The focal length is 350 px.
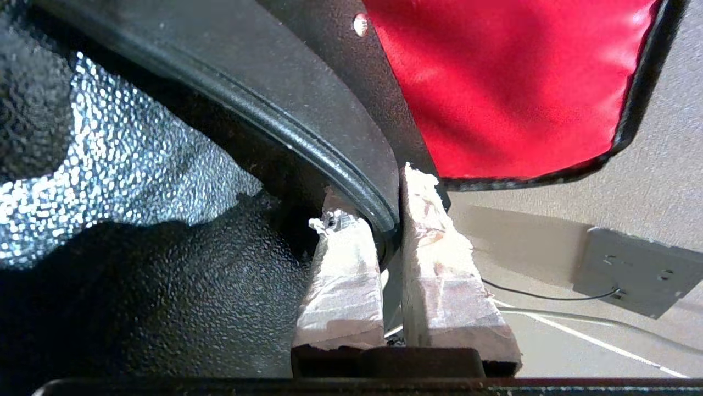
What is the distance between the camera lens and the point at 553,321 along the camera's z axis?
23.28 inches

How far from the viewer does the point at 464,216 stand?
432mm

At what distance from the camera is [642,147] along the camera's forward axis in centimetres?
24.1
